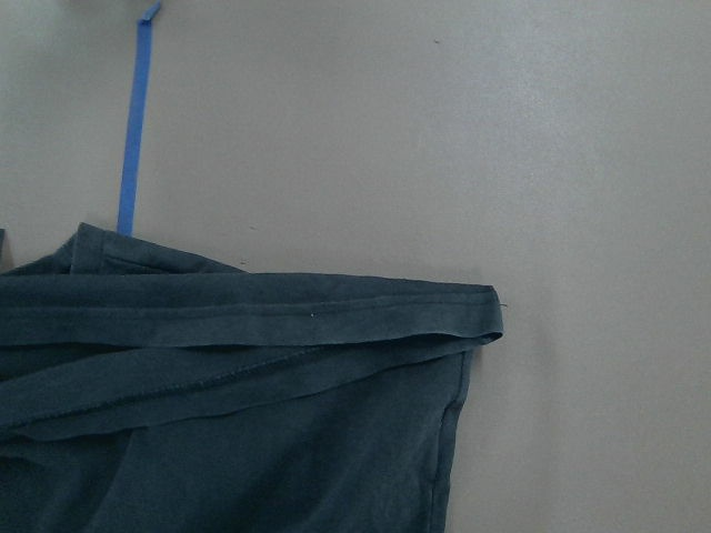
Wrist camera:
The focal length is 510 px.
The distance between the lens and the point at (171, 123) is 12 inches.
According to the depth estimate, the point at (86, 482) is 11 inches from the camera.
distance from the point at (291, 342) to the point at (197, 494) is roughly 4 inches
